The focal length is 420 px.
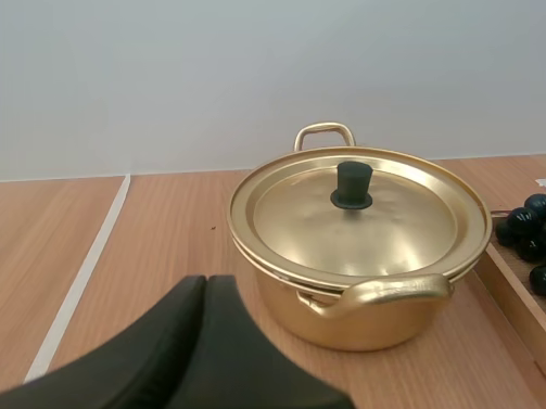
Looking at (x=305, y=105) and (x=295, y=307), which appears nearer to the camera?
(x=295, y=307)

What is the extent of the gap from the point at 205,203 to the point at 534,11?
0.386 m

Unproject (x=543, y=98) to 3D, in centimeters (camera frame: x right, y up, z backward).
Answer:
(30.1, 11.9, -47.5)

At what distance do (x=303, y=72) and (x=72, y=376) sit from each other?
1.386 ft

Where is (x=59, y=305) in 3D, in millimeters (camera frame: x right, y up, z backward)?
(-166, -79, -322)

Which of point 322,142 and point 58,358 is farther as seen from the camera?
point 322,142

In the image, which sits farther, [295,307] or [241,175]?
[241,175]

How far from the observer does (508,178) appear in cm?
46.4

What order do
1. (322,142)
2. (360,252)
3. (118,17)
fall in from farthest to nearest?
(322,142) > (118,17) > (360,252)

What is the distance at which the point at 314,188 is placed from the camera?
0.314m

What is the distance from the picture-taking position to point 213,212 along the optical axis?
0.428 meters

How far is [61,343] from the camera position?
0.290 m

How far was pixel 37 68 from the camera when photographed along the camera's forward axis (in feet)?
1.416

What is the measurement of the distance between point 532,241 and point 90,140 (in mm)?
446

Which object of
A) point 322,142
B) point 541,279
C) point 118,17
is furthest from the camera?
point 322,142

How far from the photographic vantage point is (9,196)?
471 mm

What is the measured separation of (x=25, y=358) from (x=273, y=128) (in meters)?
0.323

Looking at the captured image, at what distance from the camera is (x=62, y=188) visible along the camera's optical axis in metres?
0.484

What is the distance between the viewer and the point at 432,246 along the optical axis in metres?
0.254

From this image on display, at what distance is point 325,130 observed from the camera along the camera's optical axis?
14.80 inches

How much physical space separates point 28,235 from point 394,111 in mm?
404

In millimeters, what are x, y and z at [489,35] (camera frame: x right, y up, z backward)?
(222, 175, -437)

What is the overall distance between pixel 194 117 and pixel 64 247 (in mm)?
193
